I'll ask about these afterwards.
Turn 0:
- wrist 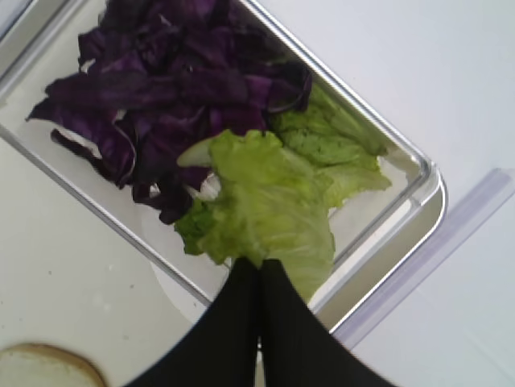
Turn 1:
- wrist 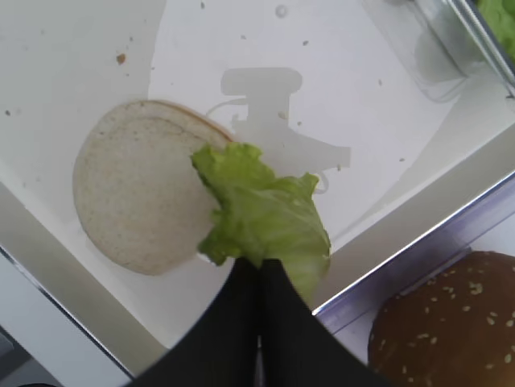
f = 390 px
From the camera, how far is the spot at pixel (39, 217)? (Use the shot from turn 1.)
I'd estimate 220 mm.
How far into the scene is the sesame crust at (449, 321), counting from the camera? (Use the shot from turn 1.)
The sesame crust at (449, 321) sits about 161 mm away.
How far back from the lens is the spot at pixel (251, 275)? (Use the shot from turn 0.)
It's about 103 mm away.
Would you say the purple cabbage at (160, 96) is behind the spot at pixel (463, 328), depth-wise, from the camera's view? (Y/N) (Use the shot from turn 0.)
N
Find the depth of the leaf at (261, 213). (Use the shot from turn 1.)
The camera is 115 mm from the leaf at (261, 213).
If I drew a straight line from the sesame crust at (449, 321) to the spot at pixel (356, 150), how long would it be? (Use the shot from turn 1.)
Just about 91 mm.
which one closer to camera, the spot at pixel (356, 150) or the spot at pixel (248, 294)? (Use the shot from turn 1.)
The spot at pixel (248, 294).
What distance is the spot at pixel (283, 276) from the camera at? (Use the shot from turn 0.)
Close to 102 mm.
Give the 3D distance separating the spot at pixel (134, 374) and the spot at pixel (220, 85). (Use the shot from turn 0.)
About 201 mm apart.
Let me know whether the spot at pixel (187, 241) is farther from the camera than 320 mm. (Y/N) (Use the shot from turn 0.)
N
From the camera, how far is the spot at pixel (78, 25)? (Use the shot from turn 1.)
Estimated at 195 mm.
